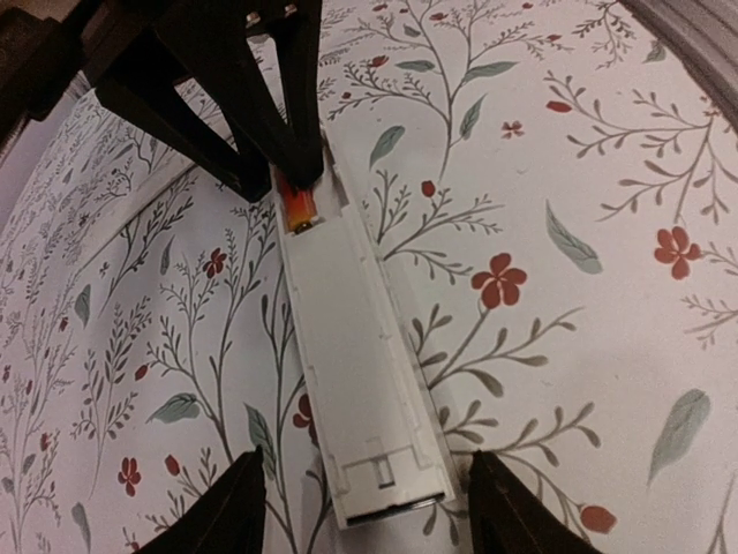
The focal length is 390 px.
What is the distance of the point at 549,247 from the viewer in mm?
119

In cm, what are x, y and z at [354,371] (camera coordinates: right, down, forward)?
(-0.3, 2.5, 9.8)

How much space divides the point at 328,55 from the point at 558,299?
207 mm

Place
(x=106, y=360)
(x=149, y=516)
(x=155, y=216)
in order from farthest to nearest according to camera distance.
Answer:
(x=155, y=216) → (x=106, y=360) → (x=149, y=516)

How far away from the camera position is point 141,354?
0.16m

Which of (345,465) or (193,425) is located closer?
(345,465)

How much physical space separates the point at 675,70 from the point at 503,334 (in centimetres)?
15.9

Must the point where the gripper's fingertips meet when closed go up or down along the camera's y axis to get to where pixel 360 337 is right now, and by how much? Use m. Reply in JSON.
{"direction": "up", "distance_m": 0.035}

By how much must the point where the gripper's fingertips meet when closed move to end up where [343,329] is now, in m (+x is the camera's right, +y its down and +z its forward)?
(-0.007, -0.036, 0.011)

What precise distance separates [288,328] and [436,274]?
0.184 ft

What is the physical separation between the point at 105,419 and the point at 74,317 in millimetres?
86

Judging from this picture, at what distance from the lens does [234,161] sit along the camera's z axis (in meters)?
0.14

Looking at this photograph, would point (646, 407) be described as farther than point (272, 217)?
No

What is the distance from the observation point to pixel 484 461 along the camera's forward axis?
0.09m

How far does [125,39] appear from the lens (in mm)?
91

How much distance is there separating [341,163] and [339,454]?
12.4 centimetres

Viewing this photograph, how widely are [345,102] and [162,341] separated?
5.89 inches

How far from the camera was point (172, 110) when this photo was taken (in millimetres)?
119

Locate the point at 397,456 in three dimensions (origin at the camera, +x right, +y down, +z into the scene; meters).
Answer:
(0.007, 0.043, 0.085)

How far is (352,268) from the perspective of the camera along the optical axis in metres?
0.11

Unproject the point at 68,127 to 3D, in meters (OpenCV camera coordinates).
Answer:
(-0.446, -0.217, 0.446)

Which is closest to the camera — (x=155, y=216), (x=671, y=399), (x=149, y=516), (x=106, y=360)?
(x=671, y=399)

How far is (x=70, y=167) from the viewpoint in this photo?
0.34 metres

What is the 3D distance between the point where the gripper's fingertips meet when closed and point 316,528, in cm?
3.2

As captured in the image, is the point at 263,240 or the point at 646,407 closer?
the point at 646,407

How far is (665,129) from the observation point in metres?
0.12

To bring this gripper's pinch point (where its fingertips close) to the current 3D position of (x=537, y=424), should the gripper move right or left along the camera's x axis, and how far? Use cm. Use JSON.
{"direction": "right", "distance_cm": 4.7}
